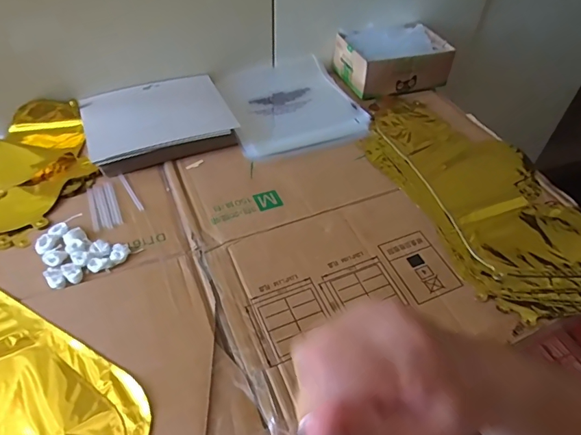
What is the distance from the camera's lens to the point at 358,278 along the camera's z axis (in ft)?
1.64

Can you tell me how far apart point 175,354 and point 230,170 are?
282 millimetres

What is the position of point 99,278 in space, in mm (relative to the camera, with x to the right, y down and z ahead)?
(-216, 69, 489)

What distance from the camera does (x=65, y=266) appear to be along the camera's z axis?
1.609 feet

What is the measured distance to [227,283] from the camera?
1.603 ft

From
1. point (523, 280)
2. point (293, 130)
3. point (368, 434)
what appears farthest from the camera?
point (293, 130)

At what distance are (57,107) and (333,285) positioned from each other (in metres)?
0.51

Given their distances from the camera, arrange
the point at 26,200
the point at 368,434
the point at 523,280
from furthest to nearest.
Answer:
the point at 26,200 > the point at 523,280 > the point at 368,434

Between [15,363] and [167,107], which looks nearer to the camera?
[15,363]

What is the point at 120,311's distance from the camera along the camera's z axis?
0.46 metres

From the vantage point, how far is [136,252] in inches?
20.34

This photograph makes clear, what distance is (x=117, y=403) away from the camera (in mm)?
394

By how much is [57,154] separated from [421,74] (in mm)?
619

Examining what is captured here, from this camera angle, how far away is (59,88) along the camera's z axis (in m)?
0.69

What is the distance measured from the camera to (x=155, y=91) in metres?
0.71

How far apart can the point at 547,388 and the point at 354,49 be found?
657 mm

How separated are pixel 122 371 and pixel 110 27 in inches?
21.66

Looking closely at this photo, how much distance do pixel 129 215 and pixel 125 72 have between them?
12.50 inches

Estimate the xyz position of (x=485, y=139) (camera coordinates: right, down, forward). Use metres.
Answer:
(0.331, -0.133, 0.703)

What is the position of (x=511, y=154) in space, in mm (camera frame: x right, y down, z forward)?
(365, -103, 682)

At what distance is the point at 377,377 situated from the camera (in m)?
0.17

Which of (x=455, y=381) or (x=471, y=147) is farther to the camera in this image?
(x=471, y=147)
